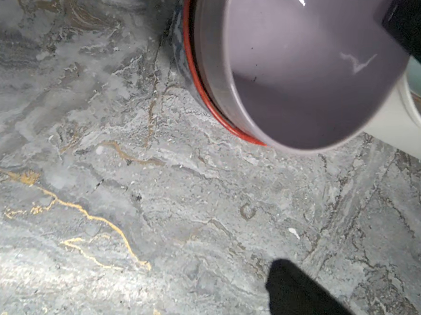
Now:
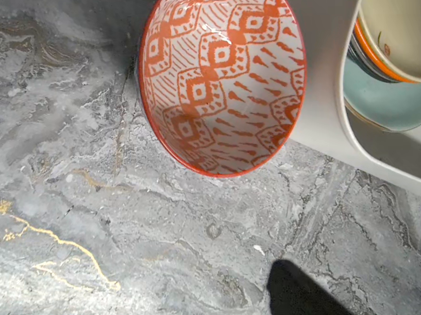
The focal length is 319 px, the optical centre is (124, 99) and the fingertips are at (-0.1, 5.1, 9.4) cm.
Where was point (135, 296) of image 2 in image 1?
[166, 277]
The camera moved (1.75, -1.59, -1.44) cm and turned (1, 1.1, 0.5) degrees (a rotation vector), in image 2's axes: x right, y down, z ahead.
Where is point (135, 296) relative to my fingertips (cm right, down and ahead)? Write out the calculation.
Match in image 1: (166, 277)
Lens distortion: small
Without the rotation = (166, 277) rotated by (-1, -1.1, -0.5) degrees = (162, 284)
Shift in x = 162 − 135 = 27 px
Pixels from centre = 162 − 124 = 38 px
Depth = (focal length × move right − pixels from centre × move ahead) ÷ shift = (319 × 1.75 − 38 × (-1.44)) ÷ 27 = (558.25 − (-54.72)) ÷ 27 = 612.97 ÷ 27 = 22.7 cm
Right of the camera ≈ 0.7 cm
Down from the camera ≈ 13.2 cm
Offset = (right, down, depth) − fingertips = (0.7, 13.2, 22.7) − (-0.1, 5.1, 9.4) = (0.8, 8.1, 13.3) cm
If I closed now, would that point be between the fingertips? no
